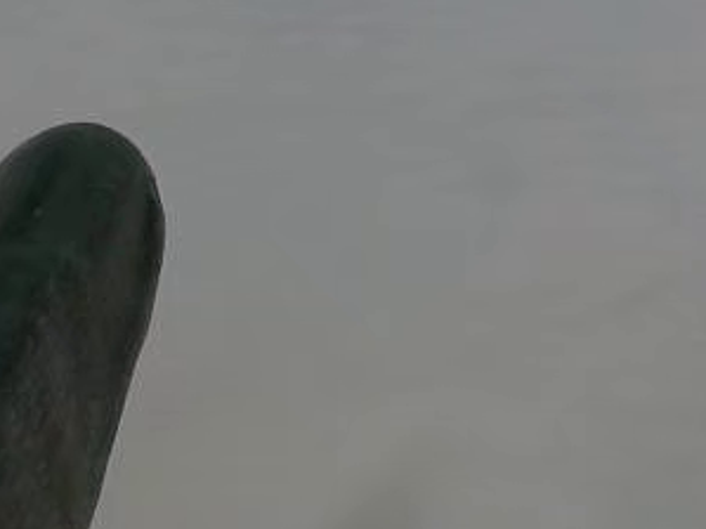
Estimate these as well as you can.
How do pixel (388, 220) and pixel (76, 305) compare, which is closer to the camera?
Pixel (76, 305)
What distance is pixel (527, 98) from the camera at, in millimetres?
320mm
If I'm looking through this camera, how far away is pixel (504, 43), in millimetres?
305mm
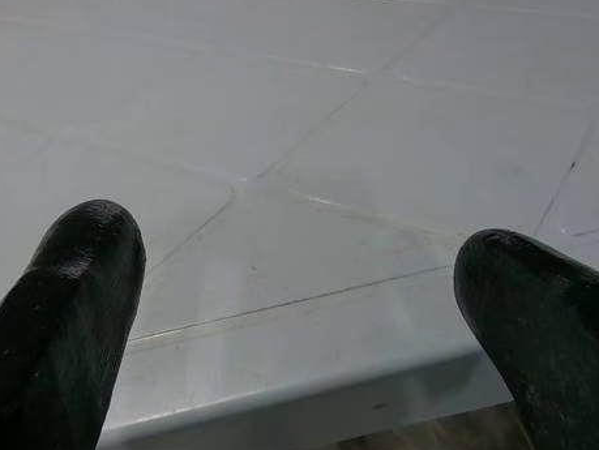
How do pixel (262, 365) and pixel (48, 206) compare, which is closer to the camera?
Pixel (262, 365)
What distance is pixel (510, 382) from the camera at, in millimetres?
90mm
If I'm looking through this camera, how far away is pixel (276, 448), in millimetres?
171mm
